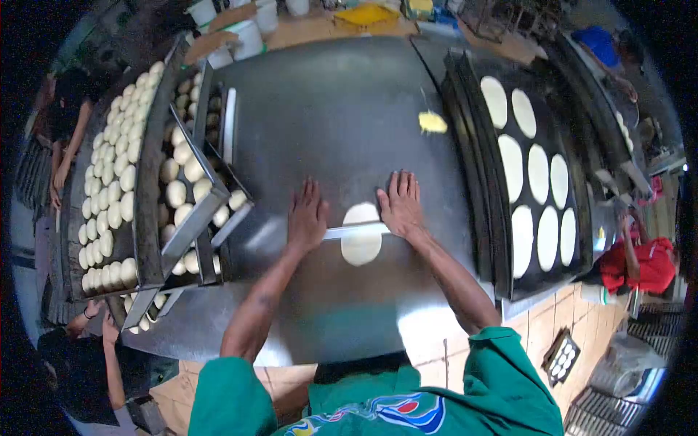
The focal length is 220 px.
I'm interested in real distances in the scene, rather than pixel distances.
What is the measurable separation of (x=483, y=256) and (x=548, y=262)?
214 millimetres

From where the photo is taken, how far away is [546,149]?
0.433m

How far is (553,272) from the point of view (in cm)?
41.4

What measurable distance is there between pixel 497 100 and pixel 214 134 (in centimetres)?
75.2

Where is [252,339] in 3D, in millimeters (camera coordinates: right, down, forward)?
(-156, 176, 292)

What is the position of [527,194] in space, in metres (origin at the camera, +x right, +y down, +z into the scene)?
(0.426, -0.078, 0.419)

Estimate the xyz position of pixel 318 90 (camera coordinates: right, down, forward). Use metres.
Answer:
(-0.101, -0.401, 0.566)

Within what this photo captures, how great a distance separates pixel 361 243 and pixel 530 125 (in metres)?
0.579

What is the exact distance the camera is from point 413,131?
0.534 meters

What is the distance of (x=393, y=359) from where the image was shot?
0.490 m

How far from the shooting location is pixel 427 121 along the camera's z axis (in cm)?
53.4

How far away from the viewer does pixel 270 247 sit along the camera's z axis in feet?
1.703

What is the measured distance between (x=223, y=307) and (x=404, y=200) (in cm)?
51.7

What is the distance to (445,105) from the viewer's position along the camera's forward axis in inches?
20.92

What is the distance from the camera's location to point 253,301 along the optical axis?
329 millimetres

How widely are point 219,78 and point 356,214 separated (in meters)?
0.732

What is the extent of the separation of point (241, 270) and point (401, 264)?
1.277 feet

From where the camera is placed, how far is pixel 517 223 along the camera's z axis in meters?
0.405
